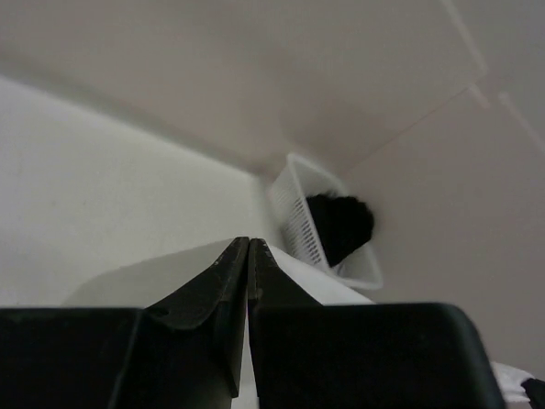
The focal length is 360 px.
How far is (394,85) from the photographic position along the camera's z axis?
787 millimetres

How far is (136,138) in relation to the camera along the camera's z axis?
653 millimetres

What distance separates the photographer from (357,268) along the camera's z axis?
94.2 cm

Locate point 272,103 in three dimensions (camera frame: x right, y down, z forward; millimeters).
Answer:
(1, -212, 752)

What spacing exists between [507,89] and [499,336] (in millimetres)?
522

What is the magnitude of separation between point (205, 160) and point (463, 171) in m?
0.59

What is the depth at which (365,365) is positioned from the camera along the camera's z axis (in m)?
0.03

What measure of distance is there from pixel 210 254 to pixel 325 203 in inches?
15.01

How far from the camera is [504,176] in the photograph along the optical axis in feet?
2.54

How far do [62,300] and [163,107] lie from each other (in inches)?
16.12

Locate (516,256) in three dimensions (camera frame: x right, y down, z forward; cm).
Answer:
(49.0, 10.5, 73.0)

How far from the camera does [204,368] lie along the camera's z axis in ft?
0.18

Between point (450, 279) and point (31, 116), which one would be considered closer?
point (31, 116)

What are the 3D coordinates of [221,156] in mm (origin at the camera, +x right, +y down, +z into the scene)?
(-118, -111, 824)

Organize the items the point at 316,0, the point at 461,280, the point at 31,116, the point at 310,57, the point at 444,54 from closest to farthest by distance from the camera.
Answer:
the point at 31,116
the point at 316,0
the point at 310,57
the point at 444,54
the point at 461,280

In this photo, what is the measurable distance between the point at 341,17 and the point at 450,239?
535 mm

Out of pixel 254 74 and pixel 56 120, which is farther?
pixel 254 74

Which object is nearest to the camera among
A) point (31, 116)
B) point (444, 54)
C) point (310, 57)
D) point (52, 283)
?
point (52, 283)

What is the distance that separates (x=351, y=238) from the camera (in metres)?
0.90

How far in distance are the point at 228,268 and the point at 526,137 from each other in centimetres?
86.0

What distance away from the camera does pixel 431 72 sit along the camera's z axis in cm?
77.8

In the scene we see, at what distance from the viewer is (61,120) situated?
0.55 metres

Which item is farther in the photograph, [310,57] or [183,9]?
[310,57]
